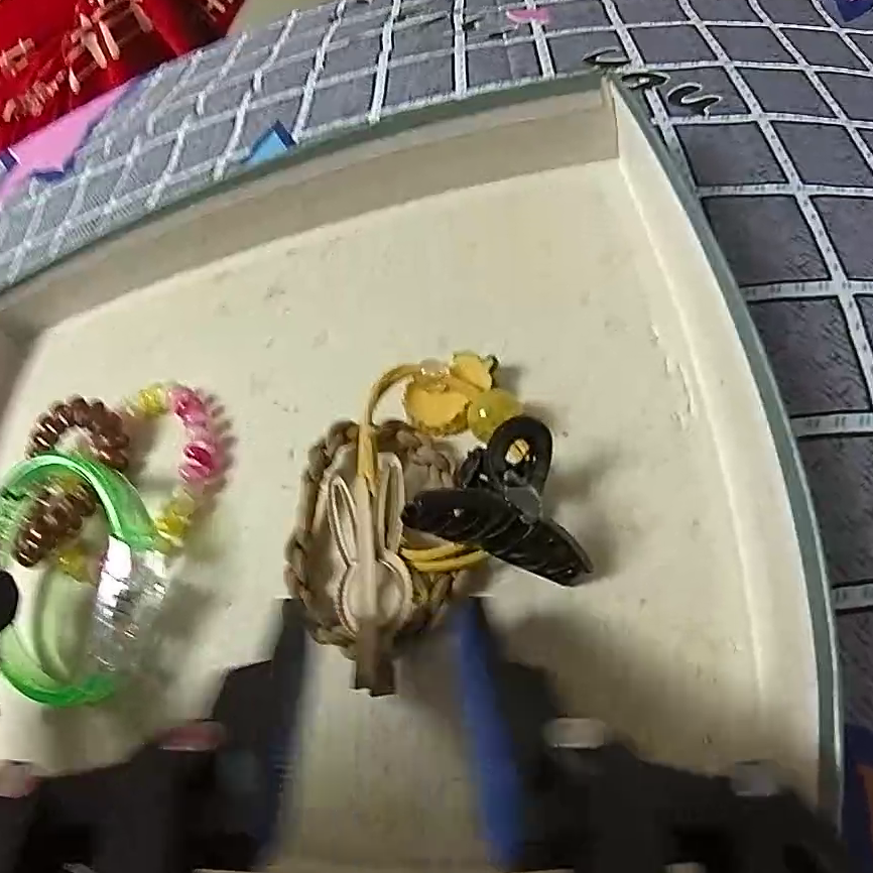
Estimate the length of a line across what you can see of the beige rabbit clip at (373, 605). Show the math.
Real size ≈ 5.2 cm
Endpoints: (361, 472), (382, 694)
Apparent size = √((382 - 361)² + (694 - 472)²) = 223 px
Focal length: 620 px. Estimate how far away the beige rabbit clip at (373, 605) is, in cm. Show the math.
Depth = focal length × real size / apparent size = 620 × 5.2 / 223 = 14.5 cm
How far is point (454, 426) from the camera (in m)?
0.151
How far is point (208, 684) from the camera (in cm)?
15.1
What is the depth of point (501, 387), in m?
0.159
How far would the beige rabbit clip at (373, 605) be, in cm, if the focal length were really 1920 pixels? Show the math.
Depth = focal length × real size / apparent size = 1920 × 5.2 / 223 = 44.8 cm
